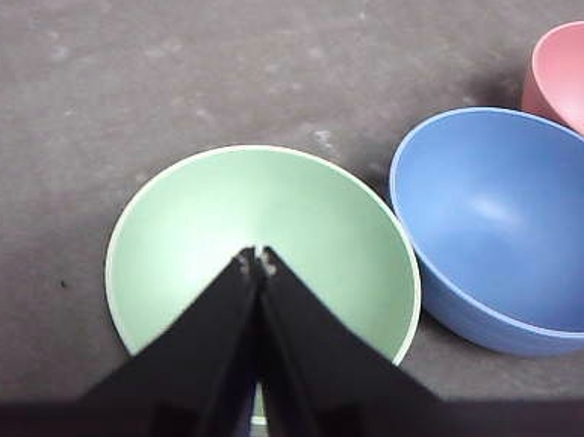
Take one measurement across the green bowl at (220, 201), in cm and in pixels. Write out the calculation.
Real size ≈ 14.7 cm
Edge pixels: (110, 246), (414, 257)
Size in the image = sqrt((414 - 110)^2 + (257 - 246)^2) = 304 px
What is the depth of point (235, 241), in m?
0.399
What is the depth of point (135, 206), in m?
0.341
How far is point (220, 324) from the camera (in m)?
0.098
